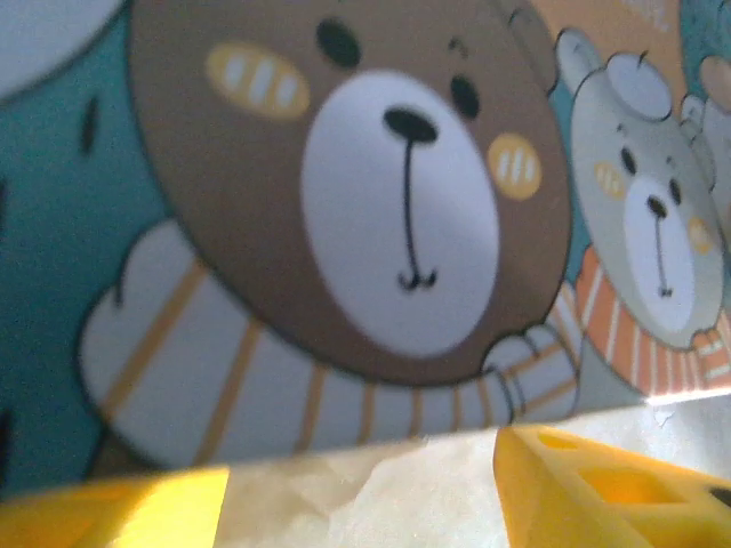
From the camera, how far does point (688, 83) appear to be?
8.3cm

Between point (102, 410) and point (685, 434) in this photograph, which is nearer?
point (102, 410)

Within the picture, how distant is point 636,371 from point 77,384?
0.201 feet

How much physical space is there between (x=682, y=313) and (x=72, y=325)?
0.077 m

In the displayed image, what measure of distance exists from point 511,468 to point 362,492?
0.044 meters

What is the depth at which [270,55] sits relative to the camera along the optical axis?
0.119ft

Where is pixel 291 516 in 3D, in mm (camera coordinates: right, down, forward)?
(-15, 56, 104)

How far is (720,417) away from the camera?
22.8 cm

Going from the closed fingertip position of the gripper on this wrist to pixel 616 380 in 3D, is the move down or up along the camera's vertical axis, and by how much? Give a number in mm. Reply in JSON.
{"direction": "up", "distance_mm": 22}

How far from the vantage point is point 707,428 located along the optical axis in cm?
21.8

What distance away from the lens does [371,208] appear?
38 millimetres

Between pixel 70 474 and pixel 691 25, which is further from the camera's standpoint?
pixel 691 25

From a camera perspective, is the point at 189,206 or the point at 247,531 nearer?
the point at 189,206

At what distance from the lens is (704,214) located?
77mm

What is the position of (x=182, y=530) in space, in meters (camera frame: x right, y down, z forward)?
(-0.029, 0.041, 0.072)

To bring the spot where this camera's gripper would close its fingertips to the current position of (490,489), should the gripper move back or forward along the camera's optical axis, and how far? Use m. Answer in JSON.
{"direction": "forward", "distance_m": 0.044}

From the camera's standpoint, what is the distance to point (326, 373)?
1.33 inches

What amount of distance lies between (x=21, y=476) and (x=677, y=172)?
0.302ft

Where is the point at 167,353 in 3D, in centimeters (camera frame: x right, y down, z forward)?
(-1.2, 0.5, 2.8)

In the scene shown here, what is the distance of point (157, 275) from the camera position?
1.12 inches

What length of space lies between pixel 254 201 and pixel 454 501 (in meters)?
0.125

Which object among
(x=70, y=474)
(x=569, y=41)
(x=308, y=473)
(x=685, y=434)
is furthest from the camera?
(x=685, y=434)

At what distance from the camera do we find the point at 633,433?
18.4 cm

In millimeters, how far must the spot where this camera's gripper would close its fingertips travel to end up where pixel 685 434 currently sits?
193

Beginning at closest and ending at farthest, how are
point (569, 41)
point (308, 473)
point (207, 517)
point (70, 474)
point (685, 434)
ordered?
point (70, 474) → point (569, 41) → point (207, 517) → point (308, 473) → point (685, 434)

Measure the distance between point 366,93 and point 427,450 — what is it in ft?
0.364

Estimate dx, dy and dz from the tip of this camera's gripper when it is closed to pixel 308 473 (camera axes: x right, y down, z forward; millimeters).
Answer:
(-13, 13, 14)
